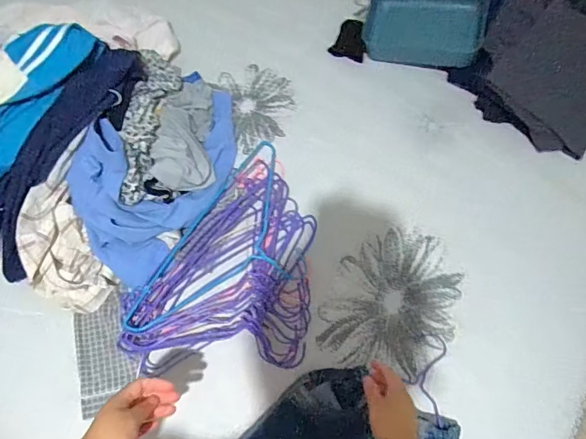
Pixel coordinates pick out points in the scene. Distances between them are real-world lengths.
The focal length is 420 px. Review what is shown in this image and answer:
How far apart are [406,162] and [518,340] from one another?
44.1 cm

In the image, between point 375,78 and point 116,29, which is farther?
point 375,78

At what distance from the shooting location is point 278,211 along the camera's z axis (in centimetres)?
83.0

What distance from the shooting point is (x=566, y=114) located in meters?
0.921

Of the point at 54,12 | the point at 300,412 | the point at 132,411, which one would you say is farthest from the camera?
the point at 54,12

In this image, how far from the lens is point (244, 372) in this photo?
2.461 ft

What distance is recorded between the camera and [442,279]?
818 millimetres

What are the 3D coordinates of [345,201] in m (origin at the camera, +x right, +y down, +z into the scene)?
(0.104, -0.036, 0.833)

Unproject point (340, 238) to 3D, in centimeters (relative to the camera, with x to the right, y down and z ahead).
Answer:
(9.2, 3.7, 82.6)

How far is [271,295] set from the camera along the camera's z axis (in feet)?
2.483

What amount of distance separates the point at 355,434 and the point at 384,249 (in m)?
0.334

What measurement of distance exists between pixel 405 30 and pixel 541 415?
825mm

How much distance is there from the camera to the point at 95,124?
0.721 m

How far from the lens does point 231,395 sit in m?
0.741

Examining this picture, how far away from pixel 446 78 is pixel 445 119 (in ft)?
0.305

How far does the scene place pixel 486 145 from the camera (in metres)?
0.960

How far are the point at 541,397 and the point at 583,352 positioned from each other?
0.370 ft

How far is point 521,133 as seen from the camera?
941mm

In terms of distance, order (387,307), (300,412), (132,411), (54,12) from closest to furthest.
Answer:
(132,411) < (300,412) < (387,307) < (54,12)

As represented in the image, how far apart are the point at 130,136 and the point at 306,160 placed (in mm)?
379

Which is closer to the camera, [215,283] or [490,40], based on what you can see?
[215,283]

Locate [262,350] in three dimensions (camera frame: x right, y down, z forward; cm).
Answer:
(-5.3, 22.5, 72.6)
